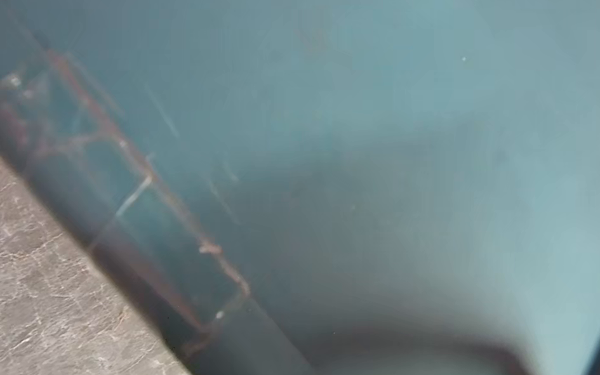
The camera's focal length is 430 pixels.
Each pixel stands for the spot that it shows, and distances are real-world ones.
Question: Pixel <556, 51> from pixel <162, 64>, distance? Roughly is fine.
Answer: approx 5 in

Question: Report the depth difference of pixel <408, 60> with respect to pixel <162, 64>. Roughly is fine.
Answer: Roughly 1 in farther from the camera.

Question: Out of pixel <9, 191> and pixel <475, 211>, which is closer in?
Answer: Looks like pixel <475, 211>.

Question: What's the camera's distance to pixel <340, 139>? Roughly is fine.
Answer: The camera is 4 in from pixel <340, 139>.

Question: Which is nearer to the camera, would you say: pixel <556, 51> or pixel <385, 316>?
Answer: Going with pixel <385, 316>.

